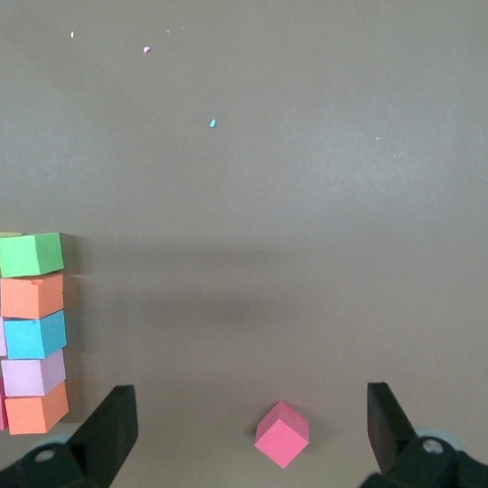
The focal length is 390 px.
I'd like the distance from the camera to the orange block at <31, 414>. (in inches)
The camera is 23.8 in from the orange block at <31, 414>.

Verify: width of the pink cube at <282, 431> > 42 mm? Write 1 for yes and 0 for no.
1

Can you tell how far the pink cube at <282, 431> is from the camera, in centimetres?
58.9 cm or so.

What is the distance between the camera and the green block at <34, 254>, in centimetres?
Somewhere near 57.3 cm.

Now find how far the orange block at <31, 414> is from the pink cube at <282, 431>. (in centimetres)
roughly 39.1 cm

